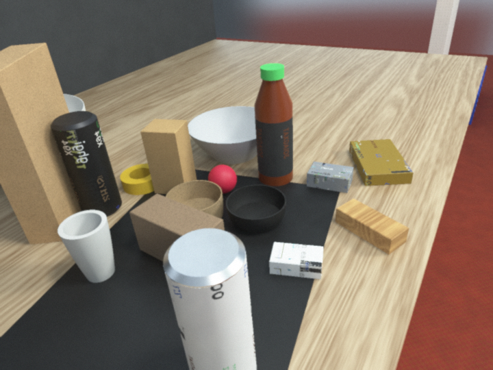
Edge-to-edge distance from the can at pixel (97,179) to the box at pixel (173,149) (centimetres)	4.6 centimeters
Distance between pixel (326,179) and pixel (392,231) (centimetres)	13.0 centimeters
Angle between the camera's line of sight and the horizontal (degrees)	33°
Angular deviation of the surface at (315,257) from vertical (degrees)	90°
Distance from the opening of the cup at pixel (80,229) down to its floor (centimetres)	6.0 centimeters
